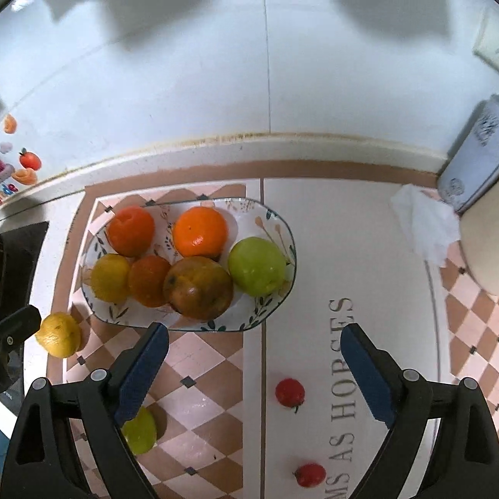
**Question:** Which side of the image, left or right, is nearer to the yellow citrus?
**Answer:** left

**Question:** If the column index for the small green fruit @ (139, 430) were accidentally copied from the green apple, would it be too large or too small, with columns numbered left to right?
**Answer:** too large

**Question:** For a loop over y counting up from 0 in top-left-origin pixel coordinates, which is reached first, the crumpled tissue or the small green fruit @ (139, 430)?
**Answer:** the crumpled tissue

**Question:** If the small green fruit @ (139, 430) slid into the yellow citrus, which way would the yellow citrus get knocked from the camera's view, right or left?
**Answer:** left

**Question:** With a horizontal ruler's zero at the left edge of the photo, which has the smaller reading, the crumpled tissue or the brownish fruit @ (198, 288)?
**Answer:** the brownish fruit

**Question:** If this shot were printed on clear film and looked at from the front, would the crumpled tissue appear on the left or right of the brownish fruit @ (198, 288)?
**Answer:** right

